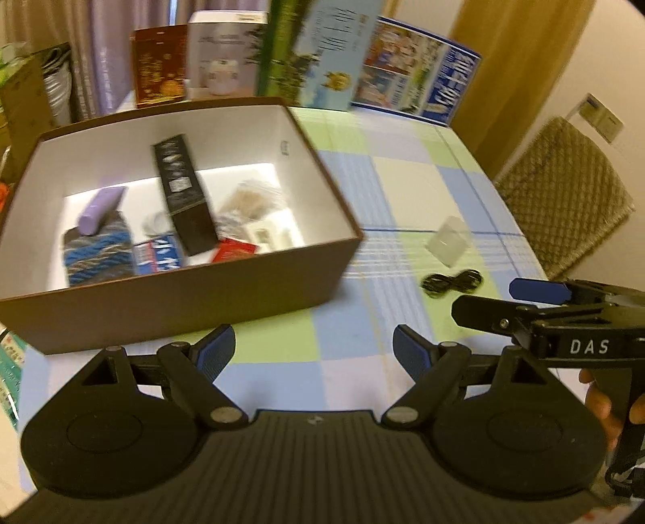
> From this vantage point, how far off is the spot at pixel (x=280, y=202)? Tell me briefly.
39.9 cm or so.
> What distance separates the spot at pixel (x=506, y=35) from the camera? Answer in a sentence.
It's roughly 52.6 cm from the lens.
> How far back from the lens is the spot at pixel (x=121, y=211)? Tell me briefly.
Maybe 33.4 cm.
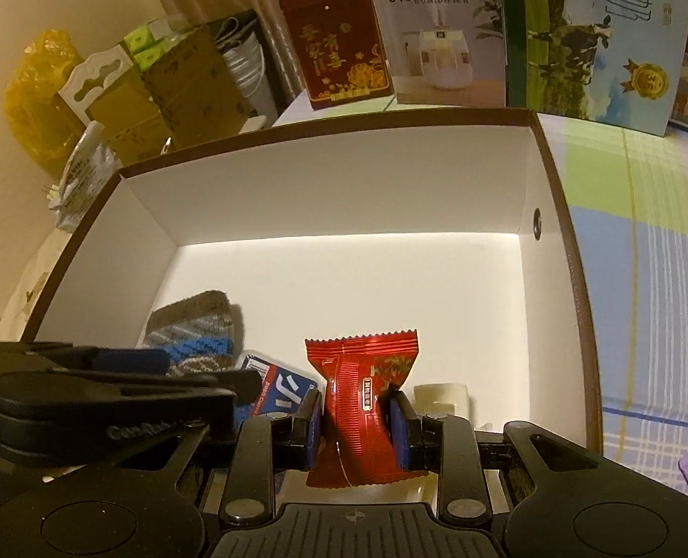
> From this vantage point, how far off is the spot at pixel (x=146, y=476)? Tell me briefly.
5.8 cm or so.
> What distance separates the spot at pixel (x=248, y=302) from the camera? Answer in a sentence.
It's roughly 30.8 cm from the lens.
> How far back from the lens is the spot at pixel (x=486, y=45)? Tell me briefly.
Maybe 32.0 cm.
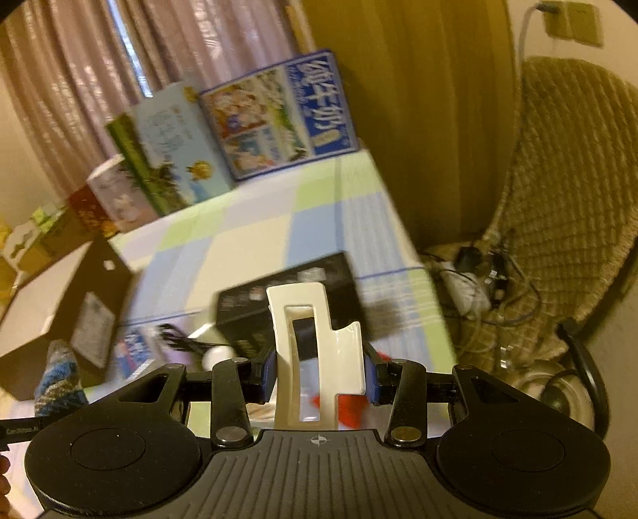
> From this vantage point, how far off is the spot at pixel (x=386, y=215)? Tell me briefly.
40.1 cm or so.
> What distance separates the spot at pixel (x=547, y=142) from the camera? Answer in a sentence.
It's roughly 43.6 cm from the lens.
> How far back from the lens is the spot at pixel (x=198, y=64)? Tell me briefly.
Maybe 108.3 cm.
